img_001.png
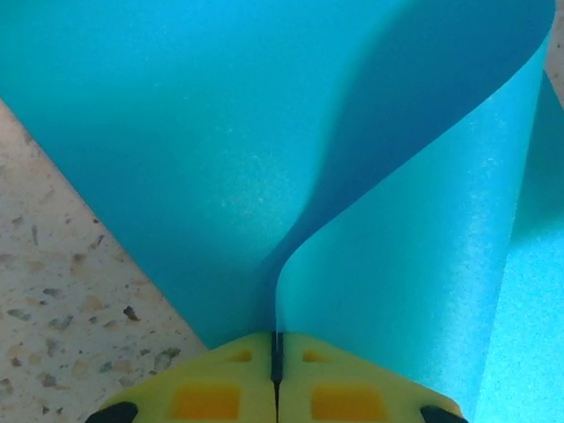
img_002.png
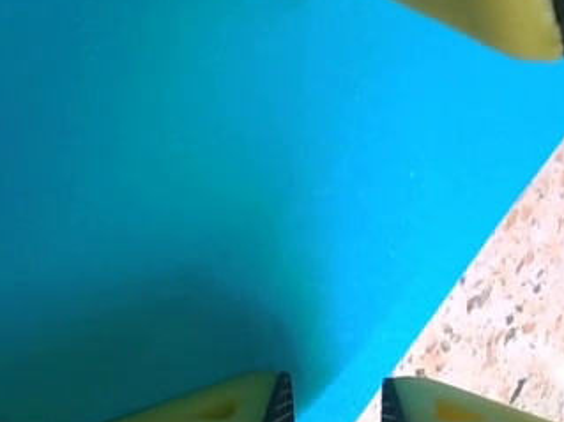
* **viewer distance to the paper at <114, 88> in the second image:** 2.8 inches
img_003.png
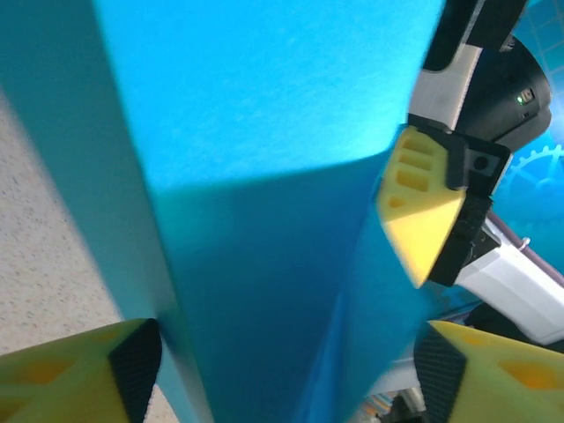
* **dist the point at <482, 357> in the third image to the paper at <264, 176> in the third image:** 2.2 inches
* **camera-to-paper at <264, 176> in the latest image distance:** 2.5 inches
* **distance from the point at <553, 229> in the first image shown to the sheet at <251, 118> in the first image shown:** 3.1 inches
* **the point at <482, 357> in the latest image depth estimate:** 2.7 inches
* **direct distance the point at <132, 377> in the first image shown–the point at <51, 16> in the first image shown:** 2.8 inches
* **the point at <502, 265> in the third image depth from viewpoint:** 11.5 inches
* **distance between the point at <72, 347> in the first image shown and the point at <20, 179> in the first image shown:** 1.3 inches
